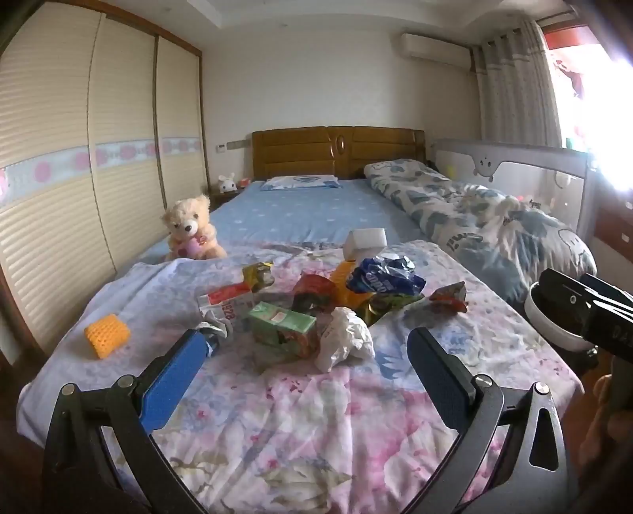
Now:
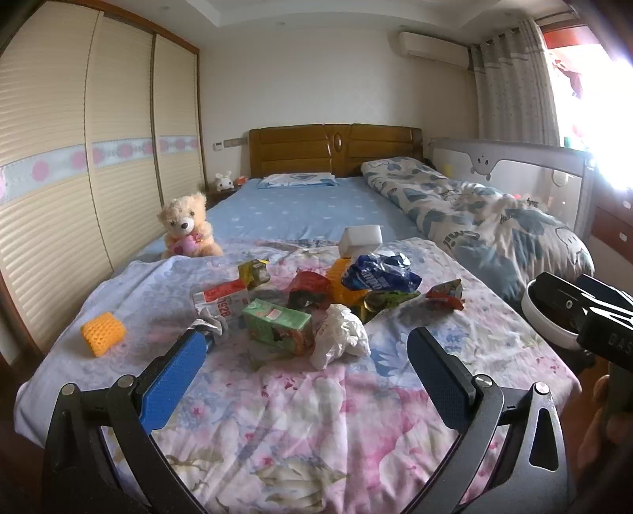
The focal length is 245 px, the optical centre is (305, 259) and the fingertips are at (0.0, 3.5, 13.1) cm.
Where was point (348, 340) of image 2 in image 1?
[354, 343]
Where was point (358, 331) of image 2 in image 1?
[363, 333]
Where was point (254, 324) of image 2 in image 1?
[259, 326]
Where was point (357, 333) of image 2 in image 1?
[362, 336]
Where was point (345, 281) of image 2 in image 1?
[349, 284]
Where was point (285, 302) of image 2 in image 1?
[289, 305]
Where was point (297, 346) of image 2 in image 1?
[302, 349]
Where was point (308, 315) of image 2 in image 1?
[313, 318]
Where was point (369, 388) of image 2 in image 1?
[374, 390]
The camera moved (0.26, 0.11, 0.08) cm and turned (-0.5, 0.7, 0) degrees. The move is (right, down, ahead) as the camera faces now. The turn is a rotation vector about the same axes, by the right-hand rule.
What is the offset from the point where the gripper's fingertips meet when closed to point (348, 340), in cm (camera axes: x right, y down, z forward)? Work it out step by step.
Same point in image 1: (354, 343)
Lens distortion: small
With the camera's turn undone = (354, 343) rotated by (0.5, -0.7, 0) degrees = (351, 340)
Shift in x = 351 - 348 = 3 px, too small to triangulate
Depth ≈ 24.8 cm
Right of the camera ≈ 4.7 cm
Down from the camera ≈ 8.6 cm
Offset = (right, down, depth) - fingertips = (4.7, 8.6, 24.8) - (0.0, 3.5, 13.1) = (4.7, 5.1, 11.7) cm
Would the fingertips close on that exact spot? no
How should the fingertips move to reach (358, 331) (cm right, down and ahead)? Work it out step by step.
Same point in image 1: (363, 333)
Lens distortion: small
With the camera's turn undone = (363, 333) rotated by (0.5, -0.7, 0) degrees = (360, 330)
Shift in x = 360 - 358 = 2 px, too small to triangulate
Depth ≈ 26.0 cm
Right of the camera ≈ 6.0 cm
Down from the camera ≈ 7.9 cm
Offset = (right, down, depth) - fingertips = (6.0, 7.9, 26.0) - (0.0, 3.5, 13.1) = (6.0, 4.4, 12.9) cm
Would the fingertips close on that exact spot? no
